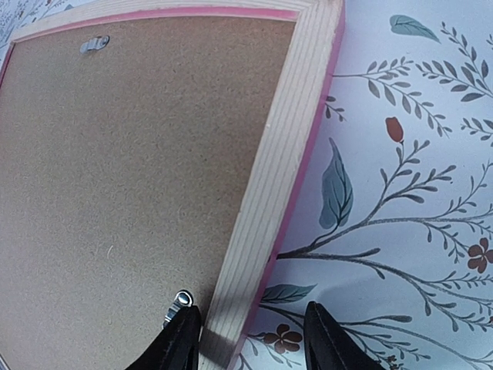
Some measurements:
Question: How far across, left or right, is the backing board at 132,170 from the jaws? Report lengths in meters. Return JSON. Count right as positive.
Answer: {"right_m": -0.058}

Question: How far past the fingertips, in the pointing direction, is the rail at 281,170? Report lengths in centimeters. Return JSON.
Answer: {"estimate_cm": 2.3}

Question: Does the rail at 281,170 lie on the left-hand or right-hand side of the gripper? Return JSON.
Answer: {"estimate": "right"}

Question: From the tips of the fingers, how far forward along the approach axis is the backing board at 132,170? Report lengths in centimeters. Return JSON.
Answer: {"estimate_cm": 4.9}

